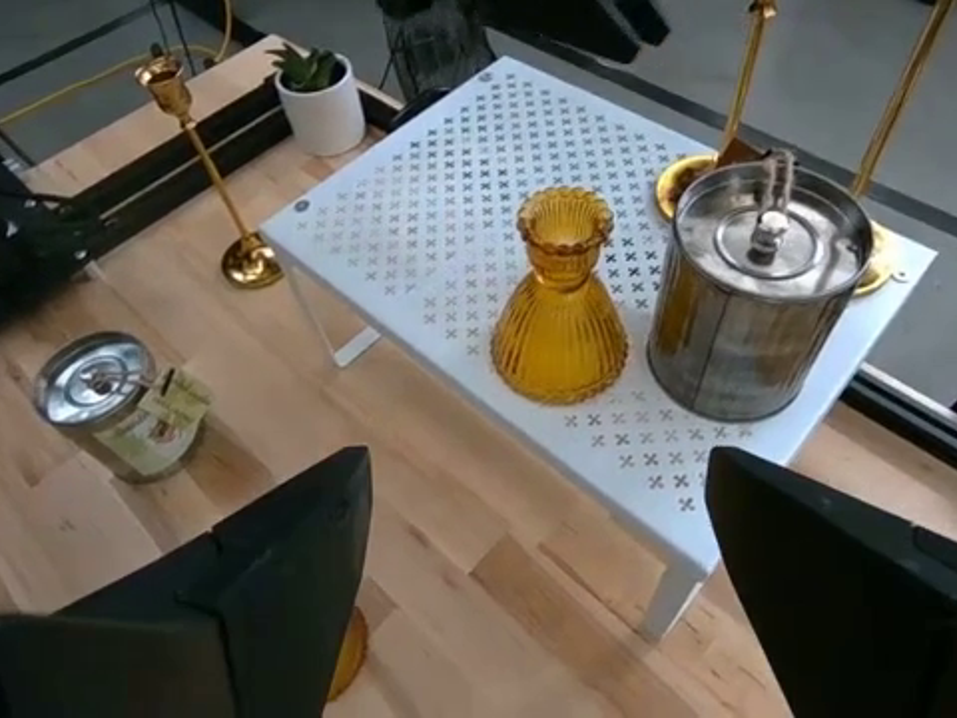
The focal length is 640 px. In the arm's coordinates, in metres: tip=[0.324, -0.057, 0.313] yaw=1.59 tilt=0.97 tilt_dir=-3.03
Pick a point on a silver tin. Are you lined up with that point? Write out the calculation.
Silver tin: pixel (764, 272)
Spot straight below the gripper: (584, 709)
Offset right in the image ≈ 0.082 m
Offset up in the image ≈ 0.122 m
Image right, in the arm's axes = (cos(yaw), sin(yaw)) = (cos(1.59), sin(1.59)) = (-0.019, 1.000)
Image up, in the arm's axes = (-sin(yaw), cos(yaw)) = (-1.000, -0.019)
Move = offset right × image right + offset up × image up = 0.082 × (-0.019, 1.000) + 0.122 × (-1.000, -0.019) = (-0.124, 0.080) m
Goal = tip + move = (0.324, -0.057) + (-0.124, 0.080) = (0.200, 0.023) m
Length of the move = √((-0.124)² + 0.080²) = 0.148 m
Lined up (within 0.02 m)? 0.148 ≥ 0.02, so no
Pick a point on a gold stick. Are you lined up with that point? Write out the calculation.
Gold stick: pixel (924, 46)
Spot straight below the gripper: (584, 709)
Offset right in the image ≈ 0.156 m
Offset up in the image ≈ 0.202 m
Image right, in the arm's axes = (cos(yaw), sin(yaw)) = (cos(1.59), sin(1.59)) = (-0.019, 1.000)
Image up, in the arm's axes = (-sin(yaw), cos(yaw)) = (-1.000, -0.019)
Move = offset right × image right + offset up × image up = 0.156 × (-0.019, 1.000) + 0.202 × (-1.000, -0.019) = (-0.205, 0.152) m
Goal = tip + move = (0.324, -0.057) + (-0.205, 0.152) = (0.119, 0.095) m
Length of the move = √((-0.205)² + 0.152²) = 0.255 m
Lined up (within 0.02 m)? 0.255 ≥ 0.02, so no
